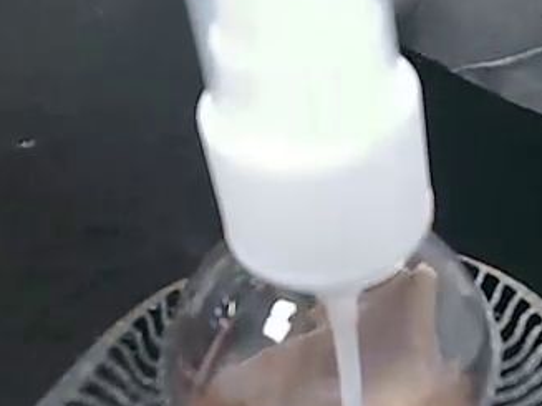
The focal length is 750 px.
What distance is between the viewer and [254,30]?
76 mm

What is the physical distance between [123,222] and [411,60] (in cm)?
21.5

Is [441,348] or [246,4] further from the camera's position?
[441,348]

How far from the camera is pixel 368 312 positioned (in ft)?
0.306

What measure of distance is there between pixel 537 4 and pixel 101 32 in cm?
26.7

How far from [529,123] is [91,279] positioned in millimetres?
257

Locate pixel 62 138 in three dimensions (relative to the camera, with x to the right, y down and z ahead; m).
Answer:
(-0.109, -0.035, 0.411)

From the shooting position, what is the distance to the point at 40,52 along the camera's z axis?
0.469 metres

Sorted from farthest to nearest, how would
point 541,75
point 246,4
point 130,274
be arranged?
1. point 541,75
2. point 130,274
3. point 246,4

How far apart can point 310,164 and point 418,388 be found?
0.034 meters

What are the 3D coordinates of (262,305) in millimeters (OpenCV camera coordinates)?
(-1, 13, 96)

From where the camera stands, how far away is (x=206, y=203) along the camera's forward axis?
376 mm

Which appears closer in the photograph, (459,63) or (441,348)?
(441,348)

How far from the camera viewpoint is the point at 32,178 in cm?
38.9

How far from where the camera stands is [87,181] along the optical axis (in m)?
0.387

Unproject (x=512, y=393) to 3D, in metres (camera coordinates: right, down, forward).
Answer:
(0.032, 0.025, 0.098)

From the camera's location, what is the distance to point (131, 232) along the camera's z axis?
0.364 m

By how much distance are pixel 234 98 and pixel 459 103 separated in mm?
383

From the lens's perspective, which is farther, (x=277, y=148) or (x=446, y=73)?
(x=446, y=73)

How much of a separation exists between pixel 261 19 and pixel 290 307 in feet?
0.122

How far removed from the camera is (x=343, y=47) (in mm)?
77

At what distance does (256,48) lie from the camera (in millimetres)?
77

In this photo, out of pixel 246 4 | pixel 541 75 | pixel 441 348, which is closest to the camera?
pixel 246 4
